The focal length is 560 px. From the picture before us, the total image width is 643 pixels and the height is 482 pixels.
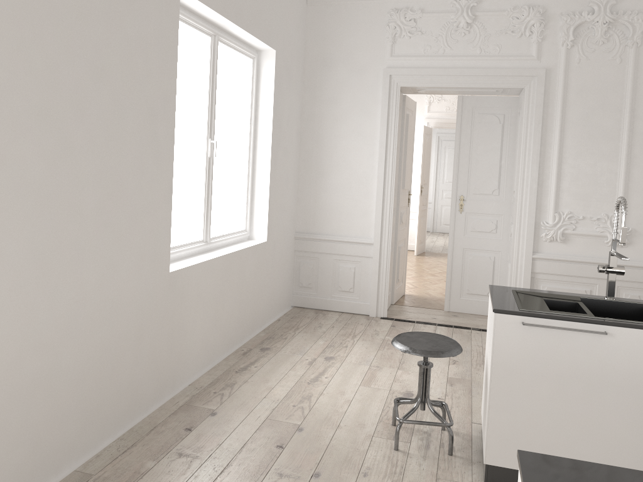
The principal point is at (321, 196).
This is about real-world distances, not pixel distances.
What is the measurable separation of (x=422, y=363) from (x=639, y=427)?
3.55 feet

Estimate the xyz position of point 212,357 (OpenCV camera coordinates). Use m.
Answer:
(-0.83, 1.22, 4.21)

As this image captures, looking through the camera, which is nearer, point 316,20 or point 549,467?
point 549,467

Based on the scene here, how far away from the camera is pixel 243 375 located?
13.2 feet

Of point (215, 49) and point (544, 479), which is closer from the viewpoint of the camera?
point (544, 479)

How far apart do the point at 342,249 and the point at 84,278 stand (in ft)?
11.4

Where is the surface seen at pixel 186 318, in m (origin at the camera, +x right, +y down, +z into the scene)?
(-0.92, 0.83, 3.77)

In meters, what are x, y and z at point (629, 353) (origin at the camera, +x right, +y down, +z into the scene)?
(1.43, 0.73, 2.58)

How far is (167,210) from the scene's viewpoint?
345cm

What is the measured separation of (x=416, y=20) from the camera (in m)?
5.65

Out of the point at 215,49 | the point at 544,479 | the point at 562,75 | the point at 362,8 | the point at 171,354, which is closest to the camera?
the point at 544,479

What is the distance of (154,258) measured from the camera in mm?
3341

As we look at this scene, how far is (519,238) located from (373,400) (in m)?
2.54

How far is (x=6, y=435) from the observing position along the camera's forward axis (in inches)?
91.3

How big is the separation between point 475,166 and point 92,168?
4386 mm

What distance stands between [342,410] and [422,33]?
3.79 m

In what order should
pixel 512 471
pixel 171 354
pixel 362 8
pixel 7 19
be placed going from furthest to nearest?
pixel 362 8 → pixel 171 354 → pixel 512 471 → pixel 7 19

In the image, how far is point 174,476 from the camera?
270cm

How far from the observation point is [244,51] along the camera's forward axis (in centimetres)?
484

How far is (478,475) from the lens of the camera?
9.35 feet

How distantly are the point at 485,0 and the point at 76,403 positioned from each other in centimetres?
492

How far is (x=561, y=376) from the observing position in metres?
2.66

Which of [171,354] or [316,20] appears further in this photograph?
[316,20]
